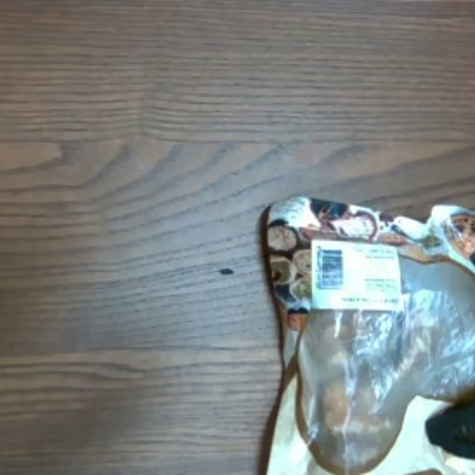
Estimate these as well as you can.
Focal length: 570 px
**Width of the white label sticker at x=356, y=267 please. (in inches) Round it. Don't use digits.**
two inches

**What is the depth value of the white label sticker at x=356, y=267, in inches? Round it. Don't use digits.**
thirteen inches

